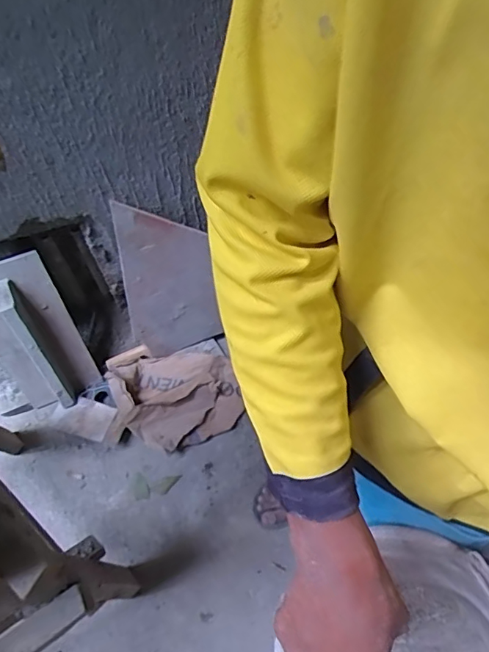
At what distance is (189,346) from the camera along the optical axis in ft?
4.227

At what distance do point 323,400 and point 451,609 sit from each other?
431mm

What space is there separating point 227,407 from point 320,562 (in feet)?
3.021

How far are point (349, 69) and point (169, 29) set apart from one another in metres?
0.572

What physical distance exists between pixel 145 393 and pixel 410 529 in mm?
826

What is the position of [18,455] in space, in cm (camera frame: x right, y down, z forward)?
(-53.6, 30.7, 119.0)

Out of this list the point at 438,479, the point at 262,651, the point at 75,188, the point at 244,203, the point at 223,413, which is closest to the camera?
the point at 244,203

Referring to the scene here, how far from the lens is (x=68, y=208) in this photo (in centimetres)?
89.7

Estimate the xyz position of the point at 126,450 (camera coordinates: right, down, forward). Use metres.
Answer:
(-0.281, 0.297, 1.198)

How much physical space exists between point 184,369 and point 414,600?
0.747m

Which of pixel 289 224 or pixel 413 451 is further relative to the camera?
pixel 413 451

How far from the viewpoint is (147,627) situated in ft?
3.476

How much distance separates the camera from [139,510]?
1.157m

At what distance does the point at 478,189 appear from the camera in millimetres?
226

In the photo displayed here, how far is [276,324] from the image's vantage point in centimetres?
29.6

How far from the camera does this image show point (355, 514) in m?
0.312

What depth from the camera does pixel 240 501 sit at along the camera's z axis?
1.156 metres

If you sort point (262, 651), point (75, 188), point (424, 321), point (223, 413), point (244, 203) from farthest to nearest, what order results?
point (223, 413), point (262, 651), point (75, 188), point (424, 321), point (244, 203)

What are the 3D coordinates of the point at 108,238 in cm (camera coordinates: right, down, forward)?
(-27.2, -17.5, 100.3)

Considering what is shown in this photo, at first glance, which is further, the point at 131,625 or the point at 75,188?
the point at 131,625

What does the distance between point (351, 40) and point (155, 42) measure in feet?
1.892

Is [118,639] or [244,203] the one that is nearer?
[244,203]

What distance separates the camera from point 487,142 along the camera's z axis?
0.208 metres
